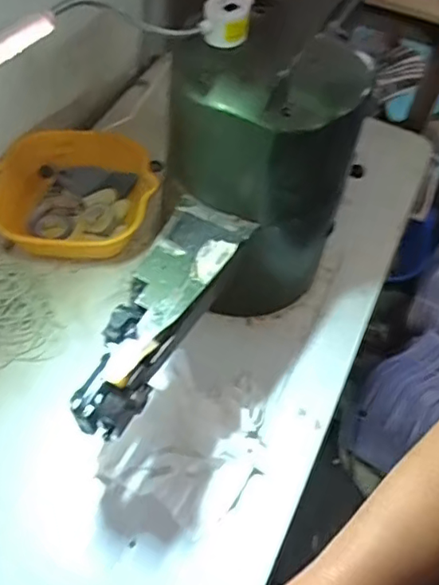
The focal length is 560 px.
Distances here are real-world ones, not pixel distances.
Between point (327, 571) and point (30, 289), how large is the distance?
0.520 m

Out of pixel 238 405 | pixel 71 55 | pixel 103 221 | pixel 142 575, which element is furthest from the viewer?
pixel 71 55

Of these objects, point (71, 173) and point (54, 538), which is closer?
point (54, 538)

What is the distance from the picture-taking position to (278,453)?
64.9 centimetres

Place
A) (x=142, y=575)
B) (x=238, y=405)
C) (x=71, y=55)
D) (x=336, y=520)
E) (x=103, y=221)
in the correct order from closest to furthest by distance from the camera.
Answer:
(x=142, y=575), (x=238, y=405), (x=103, y=221), (x=71, y=55), (x=336, y=520)

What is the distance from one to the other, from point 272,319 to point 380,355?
752 millimetres

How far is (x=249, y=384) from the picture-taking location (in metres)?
0.686

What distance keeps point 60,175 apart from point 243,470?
0.493m

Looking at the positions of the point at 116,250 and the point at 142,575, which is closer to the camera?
the point at 142,575

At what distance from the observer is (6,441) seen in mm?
626

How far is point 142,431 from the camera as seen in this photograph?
632 millimetres

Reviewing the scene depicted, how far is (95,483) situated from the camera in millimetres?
610

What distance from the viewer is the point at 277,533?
613 mm

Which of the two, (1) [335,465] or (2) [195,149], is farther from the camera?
(1) [335,465]

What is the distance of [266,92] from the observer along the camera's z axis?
1.629 ft

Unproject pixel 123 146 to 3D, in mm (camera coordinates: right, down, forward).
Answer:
(-141, -215, 801)

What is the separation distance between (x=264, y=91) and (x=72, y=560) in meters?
0.497

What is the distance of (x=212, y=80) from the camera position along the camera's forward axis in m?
0.511

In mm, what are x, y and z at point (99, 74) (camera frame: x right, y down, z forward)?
(-212, -385, 952)

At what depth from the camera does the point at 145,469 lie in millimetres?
621

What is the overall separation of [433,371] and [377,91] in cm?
64.8

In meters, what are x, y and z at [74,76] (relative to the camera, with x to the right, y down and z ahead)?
(-0.251, -0.373, 0.933)

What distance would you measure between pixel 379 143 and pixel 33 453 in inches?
30.09
